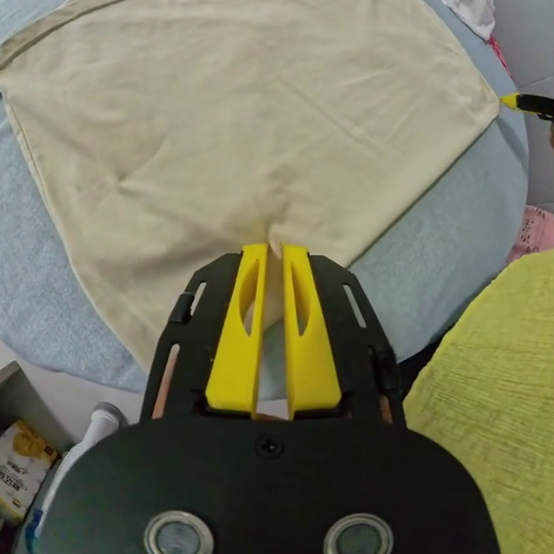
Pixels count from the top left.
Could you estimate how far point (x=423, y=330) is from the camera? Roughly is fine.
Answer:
Approximately 25 cm.
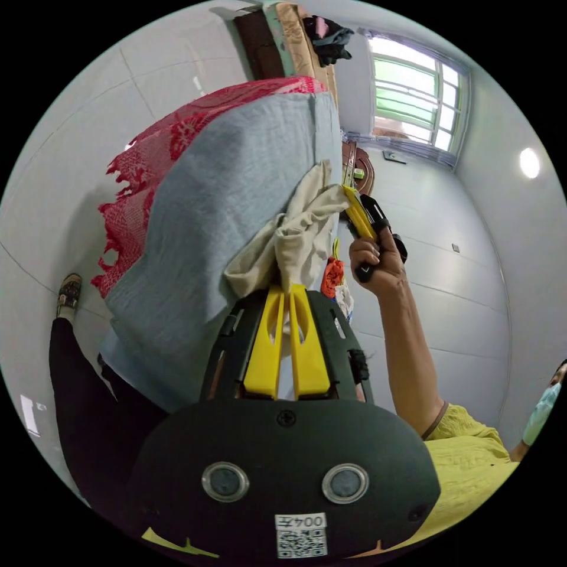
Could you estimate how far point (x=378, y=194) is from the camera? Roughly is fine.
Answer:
Approximately 176 cm.
